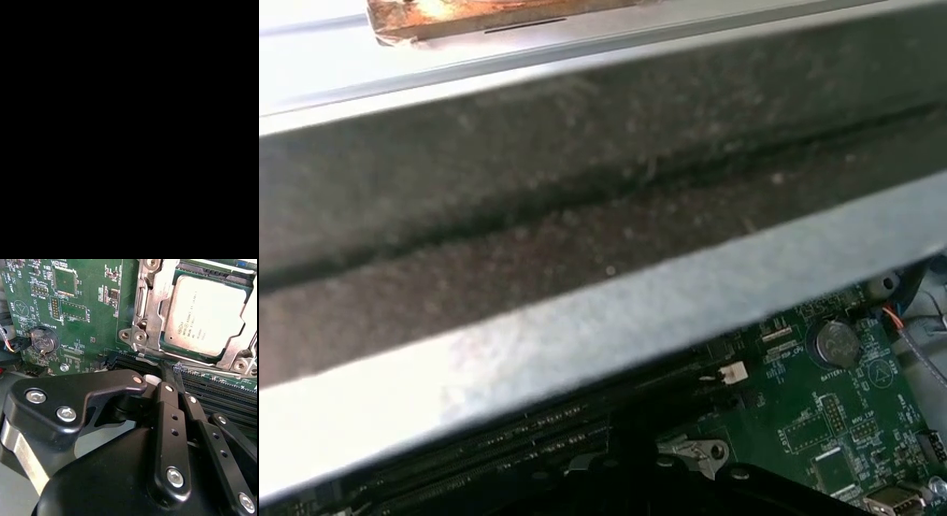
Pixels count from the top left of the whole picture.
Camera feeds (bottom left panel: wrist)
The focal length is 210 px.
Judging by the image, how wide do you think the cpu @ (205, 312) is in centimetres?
4.3
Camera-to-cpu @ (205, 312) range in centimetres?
12.2
